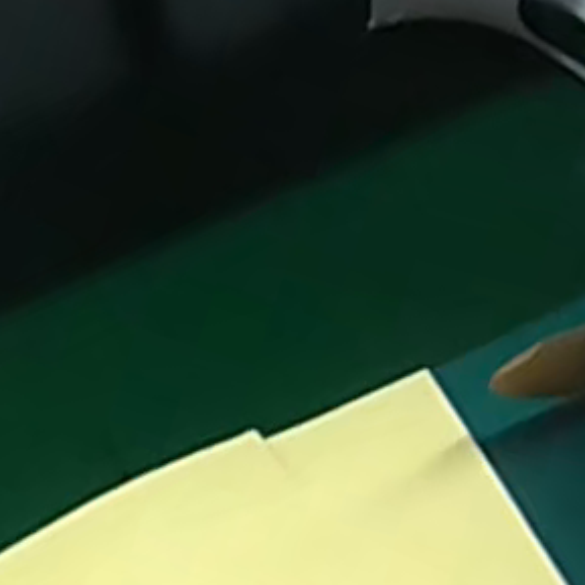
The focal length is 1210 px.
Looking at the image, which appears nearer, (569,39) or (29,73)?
(569,39)

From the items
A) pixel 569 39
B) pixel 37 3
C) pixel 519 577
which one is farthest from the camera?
pixel 37 3

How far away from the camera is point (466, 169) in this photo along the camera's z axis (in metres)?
0.52

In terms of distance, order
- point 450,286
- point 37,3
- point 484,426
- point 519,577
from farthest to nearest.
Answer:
point 37,3 → point 450,286 → point 484,426 → point 519,577

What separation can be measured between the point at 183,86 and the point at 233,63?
0.212 feet

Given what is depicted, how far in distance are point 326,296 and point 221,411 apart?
64 mm

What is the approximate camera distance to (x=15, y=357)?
1.653 ft

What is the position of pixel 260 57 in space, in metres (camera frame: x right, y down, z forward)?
(-0.037, -0.270, 1.446)

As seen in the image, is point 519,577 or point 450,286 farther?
point 450,286

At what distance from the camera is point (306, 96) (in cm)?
146.5

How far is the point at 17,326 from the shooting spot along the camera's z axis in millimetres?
507

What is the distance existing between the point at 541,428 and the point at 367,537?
3.01 inches

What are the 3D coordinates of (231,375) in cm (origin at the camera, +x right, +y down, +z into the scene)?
(-2.5, 3.4, 49.5)

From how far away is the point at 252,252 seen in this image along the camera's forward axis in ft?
1.66

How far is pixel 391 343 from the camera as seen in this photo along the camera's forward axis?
0.50m

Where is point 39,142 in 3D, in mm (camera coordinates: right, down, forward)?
(-297, -174, 1460)

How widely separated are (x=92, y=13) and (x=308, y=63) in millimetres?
251

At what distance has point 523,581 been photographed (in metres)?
0.38

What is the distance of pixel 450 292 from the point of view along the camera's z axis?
19.54 inches

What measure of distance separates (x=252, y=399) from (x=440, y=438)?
100mm

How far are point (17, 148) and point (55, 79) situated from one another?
96 mm

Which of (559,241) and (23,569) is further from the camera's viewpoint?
(559,241)

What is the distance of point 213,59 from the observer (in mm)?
1441
